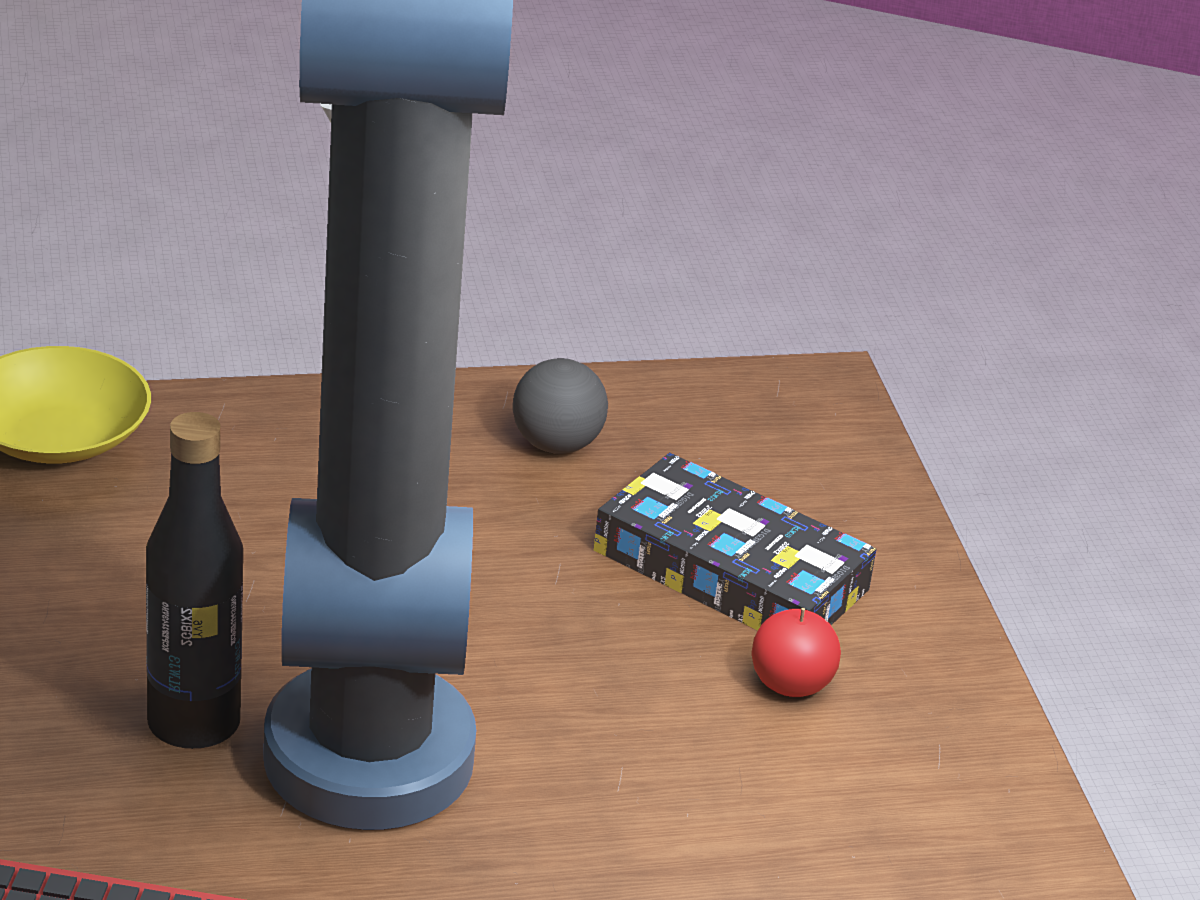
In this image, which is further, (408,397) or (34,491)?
(34,491)

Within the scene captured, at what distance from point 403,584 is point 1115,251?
2.325m

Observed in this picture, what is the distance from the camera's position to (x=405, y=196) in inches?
62.13

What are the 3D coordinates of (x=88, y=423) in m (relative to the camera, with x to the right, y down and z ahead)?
(-0.376, -0.019, 2.113)

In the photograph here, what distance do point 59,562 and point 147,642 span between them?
195mm

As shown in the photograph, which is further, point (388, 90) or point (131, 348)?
point (131, 348)

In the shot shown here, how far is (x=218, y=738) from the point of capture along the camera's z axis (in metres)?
1.842

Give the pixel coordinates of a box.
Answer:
(731,546)

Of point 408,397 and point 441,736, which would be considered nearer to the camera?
point 408,397

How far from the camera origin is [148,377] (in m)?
3.427

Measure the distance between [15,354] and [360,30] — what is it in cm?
70.3

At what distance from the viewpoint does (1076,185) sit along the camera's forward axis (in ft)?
13.135

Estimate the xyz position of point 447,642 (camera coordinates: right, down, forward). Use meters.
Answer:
(-0.091, 0.115, 1.722)

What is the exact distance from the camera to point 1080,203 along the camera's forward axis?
3.963 metres

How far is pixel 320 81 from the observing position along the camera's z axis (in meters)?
1.532

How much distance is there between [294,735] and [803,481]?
502mm

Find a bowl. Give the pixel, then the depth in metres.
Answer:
[67,403], 2.132 metres

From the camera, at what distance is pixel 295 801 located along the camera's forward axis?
5.882 ft

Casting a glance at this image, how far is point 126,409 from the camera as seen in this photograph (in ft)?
6.937
